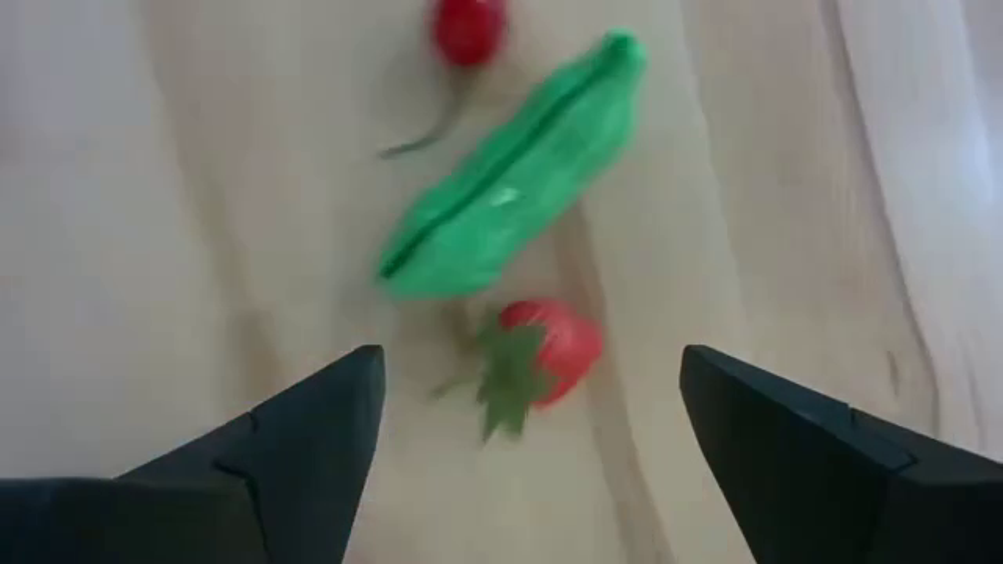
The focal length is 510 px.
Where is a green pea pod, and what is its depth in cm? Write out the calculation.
Location: (524, 174)
Opposite edges: (486, 138), (560, 212)
Size in pixels = √((560 - 486)² + (212 - 138)²) = 105 px
Real size ≈ 3.1 cm
Distance from the camera = focal length × real size / size in pixels = 510 × 3.1 / 105 = 15.1 cm
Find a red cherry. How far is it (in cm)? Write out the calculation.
Location: (455, 28)
Opposite edges: (433, 33), (503, 33)
Size in pixels = 503 - 433 = 70 px
Real size ≈ 2.1 cm
Distance from the camera = focal length × real size / size in pixels = 510 × 2.1 / 70 = 15.3 cm
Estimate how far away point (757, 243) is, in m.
0.171
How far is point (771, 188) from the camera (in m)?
0.170
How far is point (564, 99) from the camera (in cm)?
14.5
